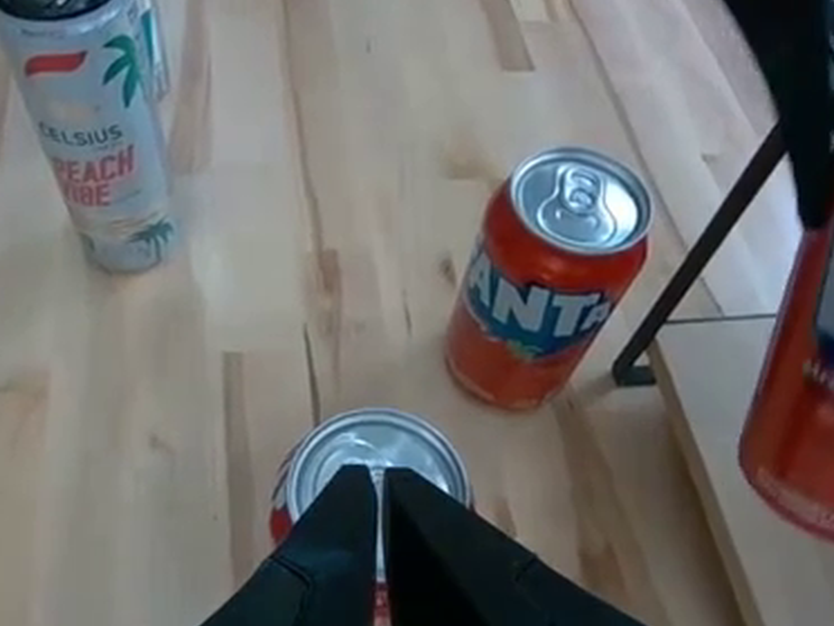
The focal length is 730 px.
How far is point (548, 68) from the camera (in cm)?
49.9
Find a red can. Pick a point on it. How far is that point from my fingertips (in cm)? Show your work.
Where the fingertips would meet: at (393, 505), depth ≈ 10.9 cm
Red can: at (559, 259), depth ≈ 26.8 cm
Forward = object depth − fingertip depth = 26.8 − 10.9 = 15.9 cm
Right of the fingertips ≈ 7.6 cm
Down from the fingertips ≈ -6.3 cm
Distance = √(forward² + right² + down²) = √(15.9² + 7.6² + (-6.3)²) = 18.7 cm
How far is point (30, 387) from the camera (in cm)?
36.7
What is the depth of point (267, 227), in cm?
42.2
